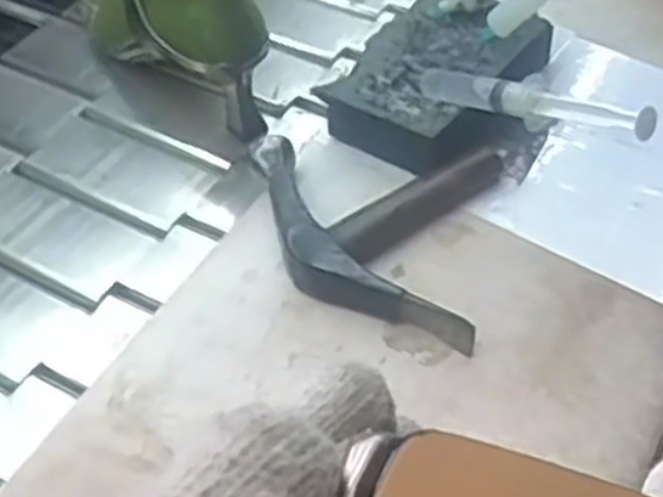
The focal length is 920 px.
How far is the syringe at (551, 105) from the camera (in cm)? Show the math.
Edges: (419, 85), (655, 129)
Physical span: about 12.2 cm
Span in the image = sqrt((655 - 419)^2 + (129 - 85)^2) = 240 px
Distance = focal length * physical span / span in the image = 920 * 12.2 / 240 = 46.8 cm
